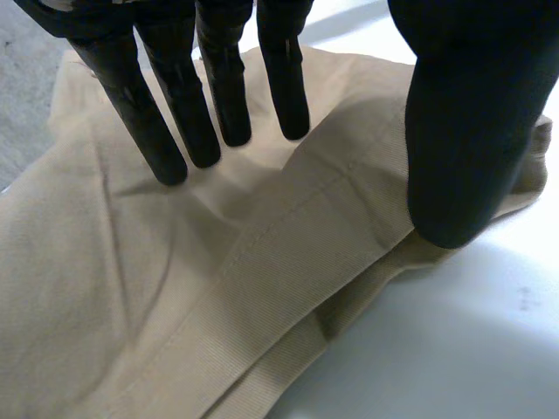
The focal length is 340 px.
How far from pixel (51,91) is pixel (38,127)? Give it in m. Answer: 0.068 meters
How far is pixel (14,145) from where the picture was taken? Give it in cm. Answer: 57.7 centimeters
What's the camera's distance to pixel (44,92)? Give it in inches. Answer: 23.4 inches
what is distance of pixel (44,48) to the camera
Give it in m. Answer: 0.585 meters
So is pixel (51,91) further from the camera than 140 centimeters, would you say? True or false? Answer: false
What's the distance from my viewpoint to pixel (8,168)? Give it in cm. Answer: 57.6 centimeters
